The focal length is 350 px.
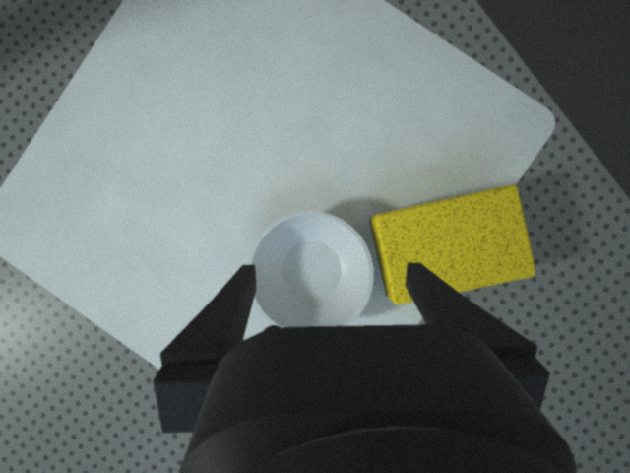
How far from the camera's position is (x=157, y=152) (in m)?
0.29

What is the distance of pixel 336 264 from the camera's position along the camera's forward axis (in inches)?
11.24

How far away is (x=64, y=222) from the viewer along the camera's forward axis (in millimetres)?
298

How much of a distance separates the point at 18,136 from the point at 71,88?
2.46 inches

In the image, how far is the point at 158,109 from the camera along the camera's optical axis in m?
0.29

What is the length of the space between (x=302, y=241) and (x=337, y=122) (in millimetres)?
103

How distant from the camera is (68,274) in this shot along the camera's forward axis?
0.977 ft

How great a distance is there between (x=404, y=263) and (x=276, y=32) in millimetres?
218

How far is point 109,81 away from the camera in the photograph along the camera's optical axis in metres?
0.29

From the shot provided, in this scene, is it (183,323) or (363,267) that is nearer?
(363,267)

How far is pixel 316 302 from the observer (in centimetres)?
28.6

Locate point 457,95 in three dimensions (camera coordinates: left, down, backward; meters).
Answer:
(-0.117, -0.116, -0.285)

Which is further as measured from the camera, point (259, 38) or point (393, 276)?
point (259, 38)

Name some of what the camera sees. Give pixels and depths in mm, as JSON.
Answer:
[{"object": "bowl", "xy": [311, 271], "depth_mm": 286}, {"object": "sponge", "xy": [456, 241], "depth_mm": 250}]

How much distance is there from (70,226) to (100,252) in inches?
1.38

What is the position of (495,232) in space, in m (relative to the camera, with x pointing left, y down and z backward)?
(-0.130, -0.003, -0.249)

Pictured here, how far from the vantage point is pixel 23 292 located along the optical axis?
300 millimetres
